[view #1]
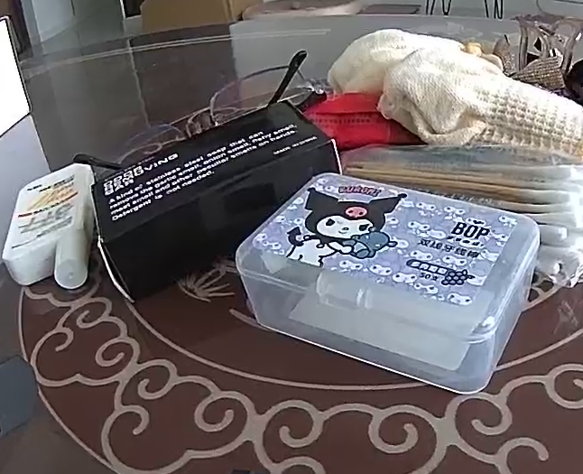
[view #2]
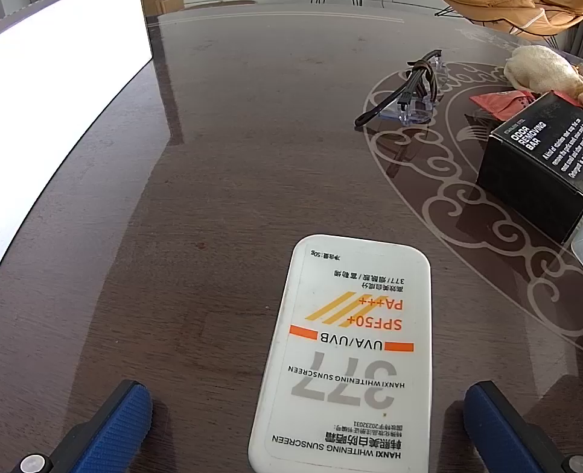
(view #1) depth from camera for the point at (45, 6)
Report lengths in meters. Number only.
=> 4.153
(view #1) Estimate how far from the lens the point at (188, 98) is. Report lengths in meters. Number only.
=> 0.426
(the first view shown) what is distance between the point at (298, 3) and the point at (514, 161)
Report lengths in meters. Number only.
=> 2.793
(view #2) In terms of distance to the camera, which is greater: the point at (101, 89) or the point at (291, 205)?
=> point at (101, 89)
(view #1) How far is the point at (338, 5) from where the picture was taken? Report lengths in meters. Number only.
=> 2.605
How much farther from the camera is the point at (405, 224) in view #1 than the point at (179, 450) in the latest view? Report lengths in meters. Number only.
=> 0.093
